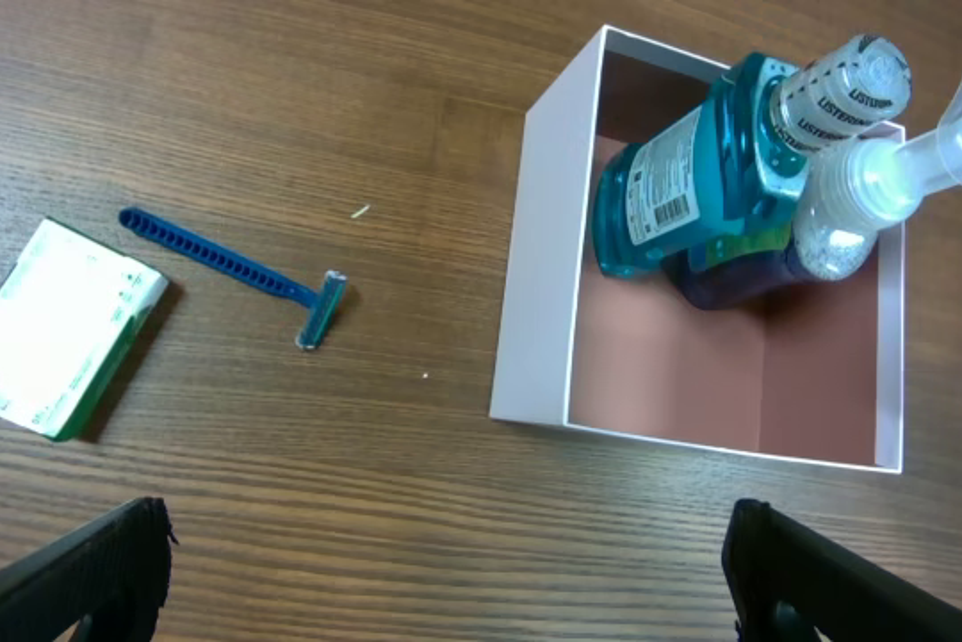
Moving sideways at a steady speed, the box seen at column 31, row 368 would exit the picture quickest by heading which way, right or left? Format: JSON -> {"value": "left"}
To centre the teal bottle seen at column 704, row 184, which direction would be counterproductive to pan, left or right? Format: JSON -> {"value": "left"}
